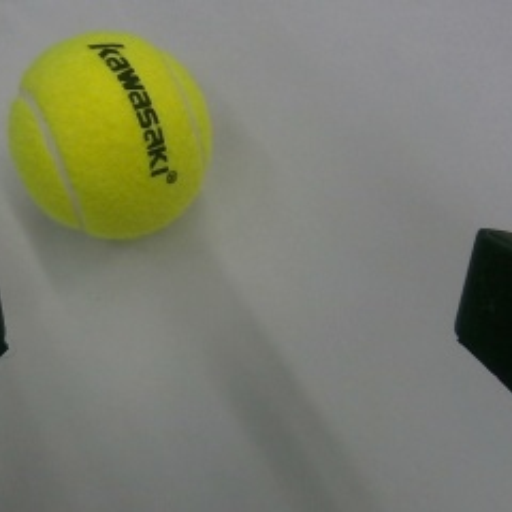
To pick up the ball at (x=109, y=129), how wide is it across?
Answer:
approx. 0.059 meters
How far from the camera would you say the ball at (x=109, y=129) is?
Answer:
approx. 0.127 meters
